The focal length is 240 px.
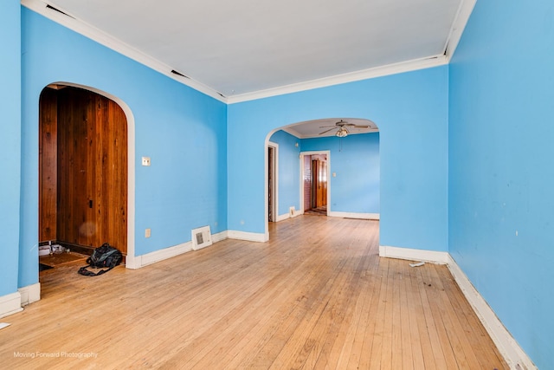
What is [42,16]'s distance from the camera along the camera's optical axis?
2404 millimetres

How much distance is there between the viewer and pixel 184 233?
4.04 metres

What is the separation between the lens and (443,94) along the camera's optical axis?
3.44 meters

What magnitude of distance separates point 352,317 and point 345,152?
6.75 meters

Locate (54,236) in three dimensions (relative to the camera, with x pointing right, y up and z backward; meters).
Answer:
(-3.86, -0.90, -4.21)

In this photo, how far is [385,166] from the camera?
3.80 meters

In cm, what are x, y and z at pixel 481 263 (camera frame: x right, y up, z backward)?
(178, -68, -210)

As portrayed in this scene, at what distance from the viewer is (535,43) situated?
1.33 m

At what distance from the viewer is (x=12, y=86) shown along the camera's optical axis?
210 centimetres

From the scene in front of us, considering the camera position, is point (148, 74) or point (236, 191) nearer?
point (148, 74)

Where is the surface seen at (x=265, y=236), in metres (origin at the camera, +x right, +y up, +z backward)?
(-0.23, -1.01, -4.78)

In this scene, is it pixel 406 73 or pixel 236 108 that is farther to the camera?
pixel 236 108

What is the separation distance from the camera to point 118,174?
3.45m

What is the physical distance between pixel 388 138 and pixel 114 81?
389 centimetres

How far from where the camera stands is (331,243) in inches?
184

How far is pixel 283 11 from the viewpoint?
2.48 meters

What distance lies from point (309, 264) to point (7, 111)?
356 cm

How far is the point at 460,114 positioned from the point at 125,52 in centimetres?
423

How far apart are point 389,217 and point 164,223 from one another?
11.3 feet

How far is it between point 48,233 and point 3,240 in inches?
103

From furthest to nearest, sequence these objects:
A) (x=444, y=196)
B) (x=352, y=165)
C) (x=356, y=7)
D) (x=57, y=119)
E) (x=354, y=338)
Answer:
1. (x=352, y=165)
2. (x=57, y=119)
3. (x=444, y=196)
4. (x=356, y=7)
5. (x=354, y=338)

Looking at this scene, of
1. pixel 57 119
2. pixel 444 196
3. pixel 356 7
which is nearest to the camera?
pixel 356 7

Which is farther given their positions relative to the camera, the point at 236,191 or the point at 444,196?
the point at 236,191
